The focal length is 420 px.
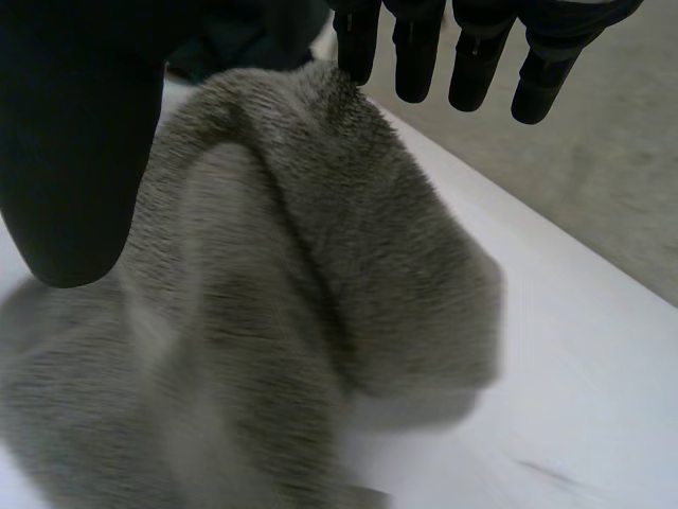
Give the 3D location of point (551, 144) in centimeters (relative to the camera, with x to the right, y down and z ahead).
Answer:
(35.7, -17.5, 68.5)

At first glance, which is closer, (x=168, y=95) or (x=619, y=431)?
(x=619, y=431)

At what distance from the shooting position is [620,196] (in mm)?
630

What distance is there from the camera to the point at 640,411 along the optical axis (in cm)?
33.9

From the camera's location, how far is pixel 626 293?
1.841 feet

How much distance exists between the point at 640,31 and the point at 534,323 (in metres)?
0.492

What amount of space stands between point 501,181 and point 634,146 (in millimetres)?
202

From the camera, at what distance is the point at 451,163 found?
74.6 centimetres

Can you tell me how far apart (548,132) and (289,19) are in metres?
0.456

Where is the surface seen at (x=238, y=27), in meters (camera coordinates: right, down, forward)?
(-0.117, -0.271, 0.501)

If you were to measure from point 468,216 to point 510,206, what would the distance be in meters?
0.167

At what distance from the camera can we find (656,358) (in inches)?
16.86

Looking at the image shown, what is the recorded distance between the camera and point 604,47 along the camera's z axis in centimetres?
61.5

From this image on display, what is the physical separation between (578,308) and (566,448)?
224 millimetres

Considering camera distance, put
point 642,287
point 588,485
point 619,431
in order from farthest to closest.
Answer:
point 642,287 → point 619,431 → point 588,485

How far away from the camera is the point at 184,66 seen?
0.519 m

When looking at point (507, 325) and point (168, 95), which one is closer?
point (507, 325)

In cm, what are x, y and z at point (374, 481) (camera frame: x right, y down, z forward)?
(1.9, 11.3, 20.4)

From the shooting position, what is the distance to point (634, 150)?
609mm

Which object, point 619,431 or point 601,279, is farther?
point 601,279

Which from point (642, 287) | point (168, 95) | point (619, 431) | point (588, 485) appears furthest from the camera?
point (642, 287)

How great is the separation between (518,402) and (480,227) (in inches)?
11.24

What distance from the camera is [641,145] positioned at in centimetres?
60.2
